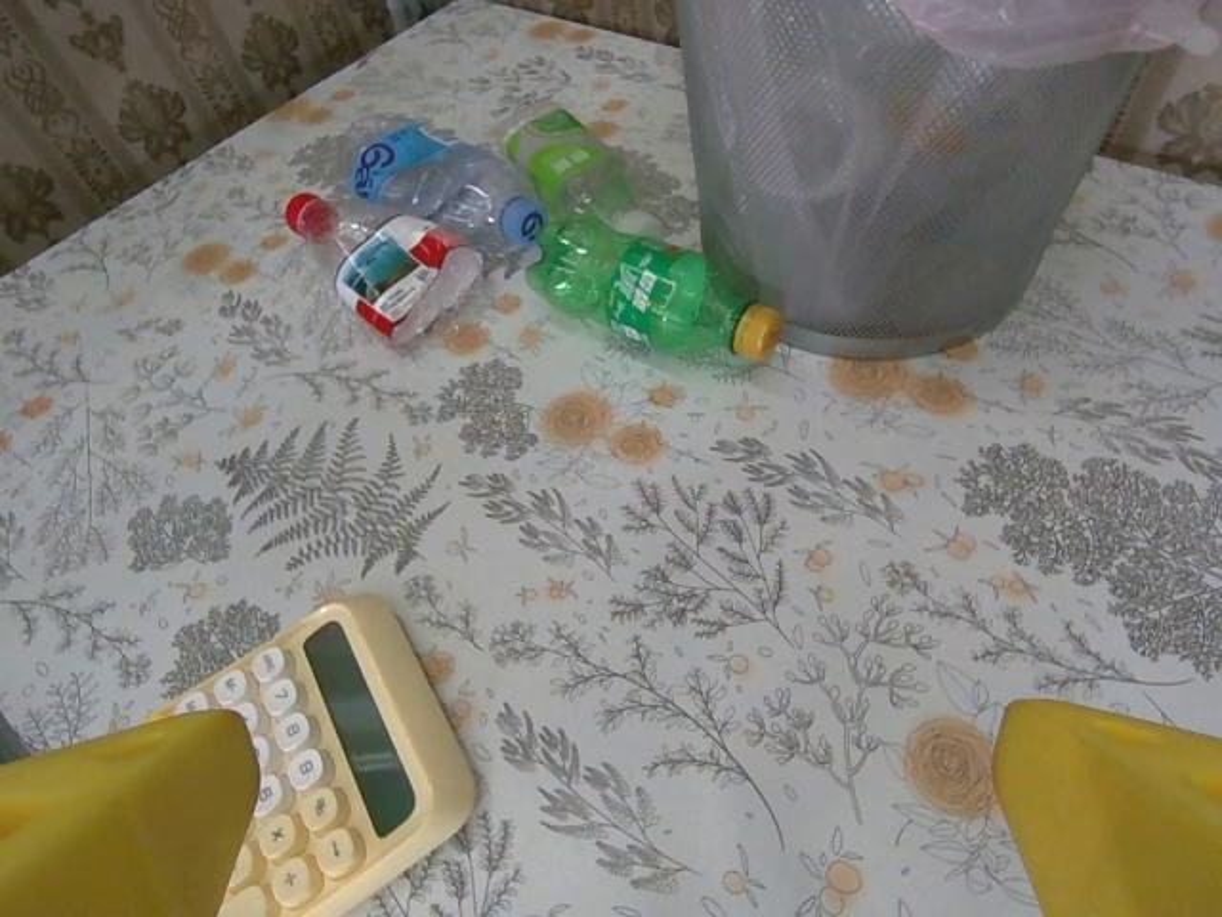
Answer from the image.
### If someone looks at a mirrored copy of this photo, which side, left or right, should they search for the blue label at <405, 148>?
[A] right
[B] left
A

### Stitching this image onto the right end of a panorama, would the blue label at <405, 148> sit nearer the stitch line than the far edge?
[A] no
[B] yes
B

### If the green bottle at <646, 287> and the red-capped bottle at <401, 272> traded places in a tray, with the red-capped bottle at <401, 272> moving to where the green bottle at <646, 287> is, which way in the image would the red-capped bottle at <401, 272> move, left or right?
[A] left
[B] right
B

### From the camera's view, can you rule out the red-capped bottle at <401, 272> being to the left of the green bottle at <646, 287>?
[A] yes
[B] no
B

